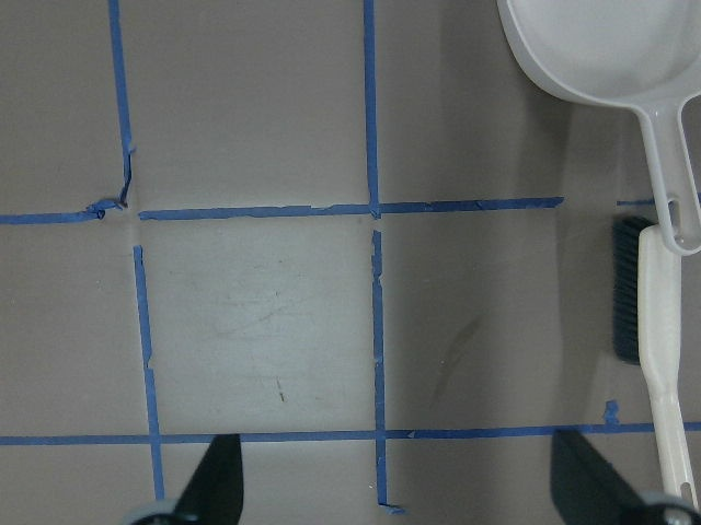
Distance of point (x=311, y=88) from camera < 35 centimetres?
A. No B. Yes
A

What's the depth of point (x=351, y=443) in this frame?
A. 106.0 centimetres B. 75.6 centimetres C. 38.5 centimetres D. 54.0 centimetres
D

Guess how far point (x=151, y=210) is from the lens.
A. 50.6 centimetres B. 410.0 centimetres C. 101.7 centimetres D. 204.2 centimetres
A

Quick one: depth of point (x=538, y=283)?
A. 36.1 centimetres B. 51.1 centimetres
B

the camera and point (x=646, y=36) less than 100 centimetres apart?
A. No B. Yes
B

Give an estimate of the distance between point (x=151, y=210) and point (x=538, y=283).
A. 39.4 centimetres B. 165.5 centimetres C. 80.7 centimetres D. 339.4 centimetres
A

Give the depth of point (x=413, y=459) relative to the camera.
A. 54.1 centimetres B. 182.6 centimetres C. 29.5 centimetres D. 99.4 centimetres
A

